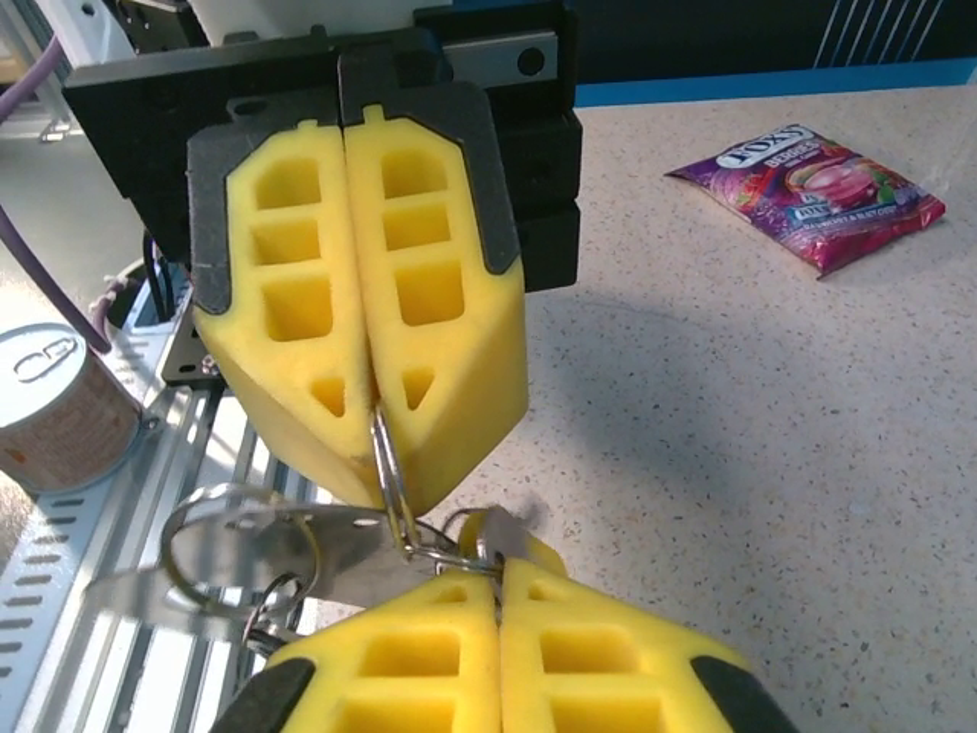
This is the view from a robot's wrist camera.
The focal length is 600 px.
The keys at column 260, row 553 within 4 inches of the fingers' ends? yep
